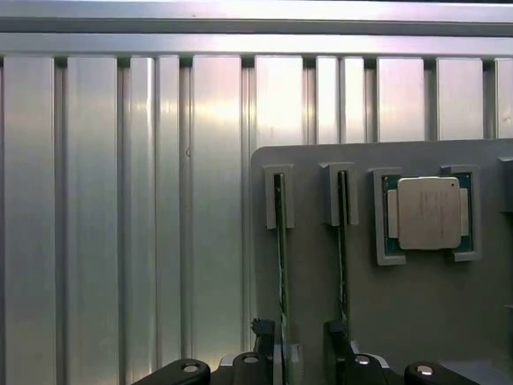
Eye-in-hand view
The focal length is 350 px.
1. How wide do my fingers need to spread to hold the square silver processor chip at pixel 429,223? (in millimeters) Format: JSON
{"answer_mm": 38}
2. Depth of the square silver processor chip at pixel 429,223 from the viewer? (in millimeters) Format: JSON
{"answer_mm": 206}
